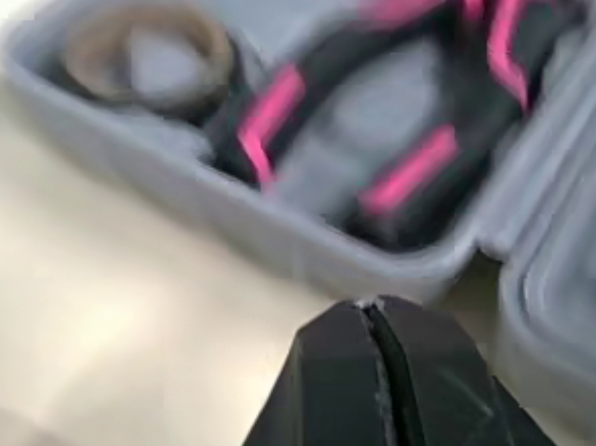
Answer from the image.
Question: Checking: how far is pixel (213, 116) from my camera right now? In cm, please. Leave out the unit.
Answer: 16.9

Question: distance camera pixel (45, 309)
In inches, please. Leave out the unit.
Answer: 6.0

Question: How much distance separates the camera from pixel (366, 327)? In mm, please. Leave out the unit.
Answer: 83

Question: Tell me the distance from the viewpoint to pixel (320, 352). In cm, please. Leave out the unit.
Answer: 7.7

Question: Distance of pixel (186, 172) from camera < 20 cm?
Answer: Yep

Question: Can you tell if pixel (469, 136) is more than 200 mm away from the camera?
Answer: Nope

